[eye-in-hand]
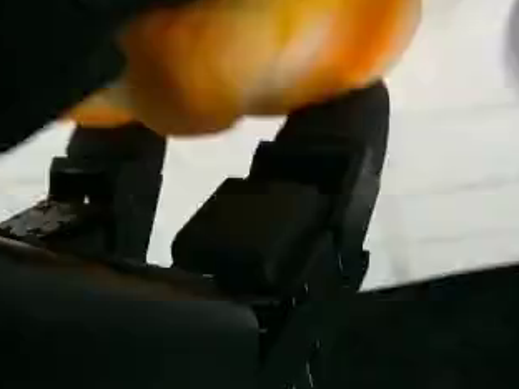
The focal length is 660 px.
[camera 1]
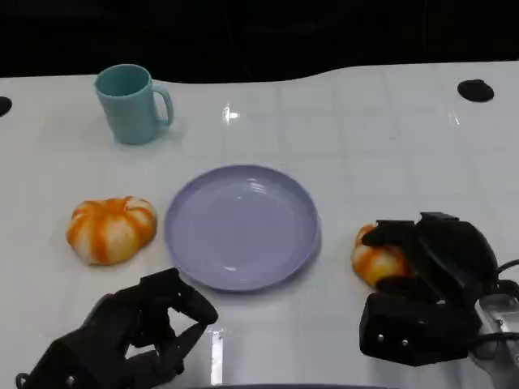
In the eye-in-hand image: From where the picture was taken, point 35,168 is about 0.270m away.
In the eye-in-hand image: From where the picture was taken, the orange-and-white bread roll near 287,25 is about 0.115m away.
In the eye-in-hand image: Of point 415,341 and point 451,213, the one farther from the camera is point 415,341.
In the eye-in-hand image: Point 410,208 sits 0.348m from the camera.
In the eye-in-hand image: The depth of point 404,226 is 0.378m.
